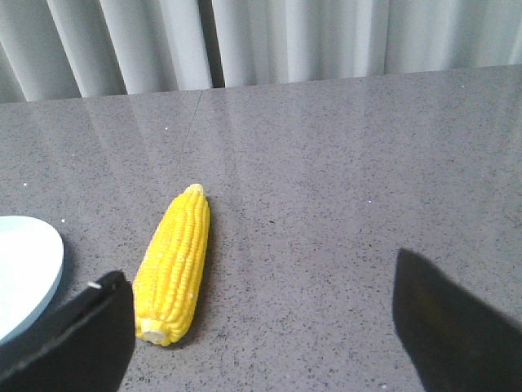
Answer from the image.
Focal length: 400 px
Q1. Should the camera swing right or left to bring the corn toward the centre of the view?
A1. left

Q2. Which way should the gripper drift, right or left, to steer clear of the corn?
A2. right

